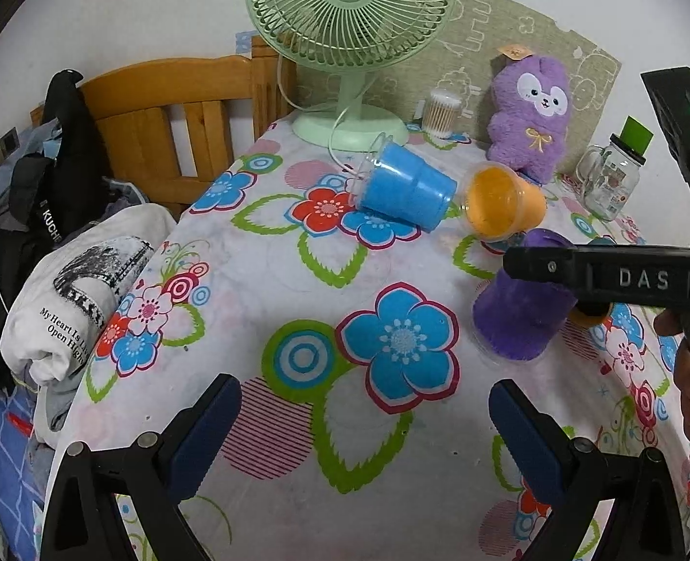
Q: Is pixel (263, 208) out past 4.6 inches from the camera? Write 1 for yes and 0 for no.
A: 1
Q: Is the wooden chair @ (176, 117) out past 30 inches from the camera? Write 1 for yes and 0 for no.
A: 0
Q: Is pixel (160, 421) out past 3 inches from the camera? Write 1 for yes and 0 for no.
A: 1
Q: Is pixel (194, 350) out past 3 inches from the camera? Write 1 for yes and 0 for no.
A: 1
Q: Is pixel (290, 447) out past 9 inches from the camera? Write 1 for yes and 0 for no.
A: 0
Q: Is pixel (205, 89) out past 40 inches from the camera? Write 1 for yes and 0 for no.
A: 0
